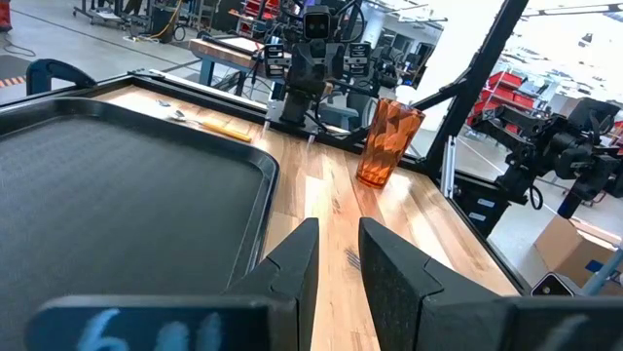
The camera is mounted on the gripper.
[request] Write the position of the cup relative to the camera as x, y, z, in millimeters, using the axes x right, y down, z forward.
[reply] (151, -104, 574)
